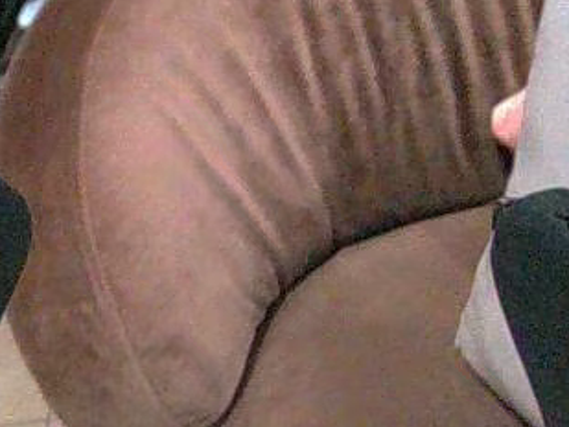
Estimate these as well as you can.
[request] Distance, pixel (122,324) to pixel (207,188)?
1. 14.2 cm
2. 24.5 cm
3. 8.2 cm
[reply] 1. 14.2 cm
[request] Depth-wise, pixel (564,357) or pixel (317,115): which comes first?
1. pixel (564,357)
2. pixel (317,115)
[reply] 1. pixel (564,357)
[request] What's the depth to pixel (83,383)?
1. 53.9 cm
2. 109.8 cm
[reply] 1. 53.9 cm
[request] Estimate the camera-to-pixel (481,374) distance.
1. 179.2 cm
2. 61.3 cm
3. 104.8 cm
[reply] 2. 61.3 cm
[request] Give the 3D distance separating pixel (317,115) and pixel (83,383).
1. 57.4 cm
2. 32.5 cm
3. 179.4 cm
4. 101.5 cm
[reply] 2. 32.5 cm
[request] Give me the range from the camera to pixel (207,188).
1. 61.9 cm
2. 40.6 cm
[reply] 1. 61.9 cm
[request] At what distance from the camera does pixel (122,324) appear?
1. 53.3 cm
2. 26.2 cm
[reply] 1. 53.3 cm
